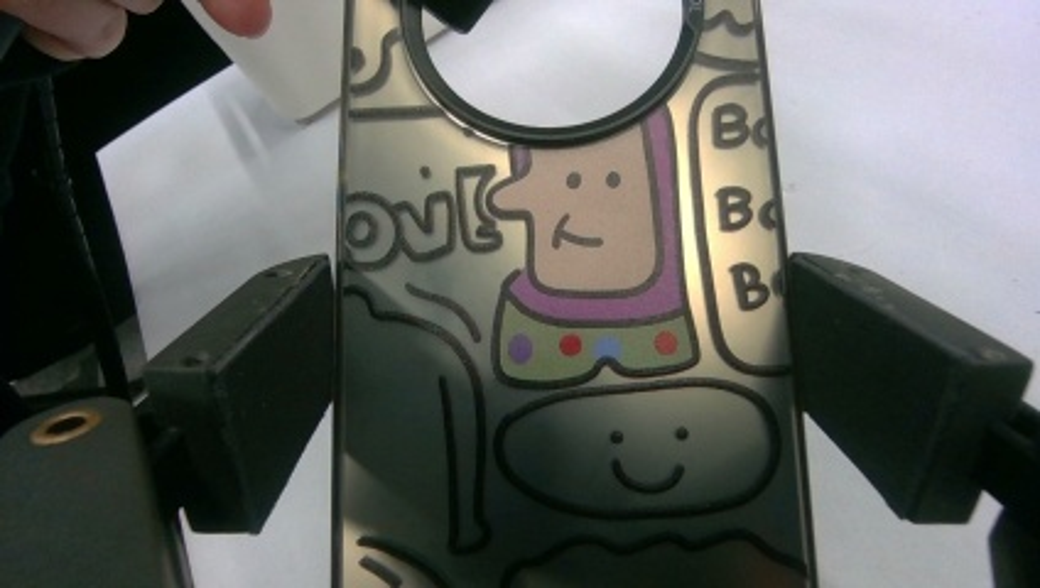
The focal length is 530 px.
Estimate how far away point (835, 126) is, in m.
0.203
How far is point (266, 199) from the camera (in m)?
0.298
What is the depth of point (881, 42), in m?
0.222
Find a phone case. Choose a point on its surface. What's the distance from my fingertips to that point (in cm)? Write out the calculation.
Where the fingertips would meet: pixel (561, 334), depth ≈ 11.2 cm
Phone case: pixel (567, 417), depth ≈ 9.1 cm
Forward = object depth - fingertip depth = 9.1 - 11.2 = -2.1 cm
Right of the fingertips ≈ -0.1 cm
Down from the fingertips ≈ 1.3 cm
Total distance = √(forward² + right² + down²) = √((-2.1)² + (-0.1)² + 1.3²) = 2.5 cm
